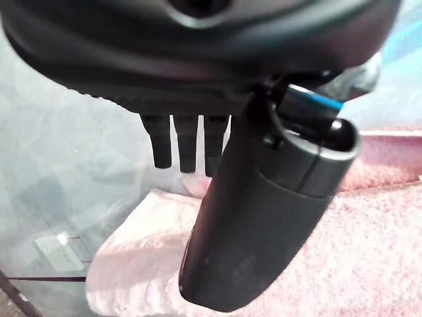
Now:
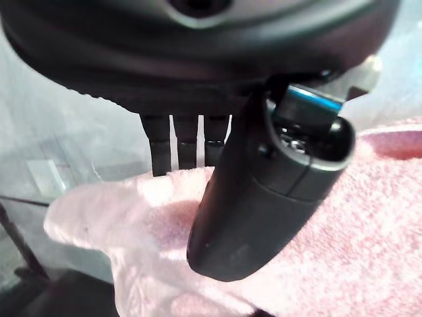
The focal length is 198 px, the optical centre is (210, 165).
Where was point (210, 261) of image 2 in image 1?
on the gripper
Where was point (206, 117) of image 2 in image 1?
on the gripper
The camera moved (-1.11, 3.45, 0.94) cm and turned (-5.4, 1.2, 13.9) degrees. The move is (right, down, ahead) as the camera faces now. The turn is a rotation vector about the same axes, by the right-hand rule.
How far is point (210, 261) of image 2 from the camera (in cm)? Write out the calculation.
Same point in image 1: it moves with the camera, so can't triangulate
Depth ≈ 9.2 cm
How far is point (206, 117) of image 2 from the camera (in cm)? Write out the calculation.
Same point in image 1: it moves with the camera, so can't triangulate
Depth ≈ 12.5 cm
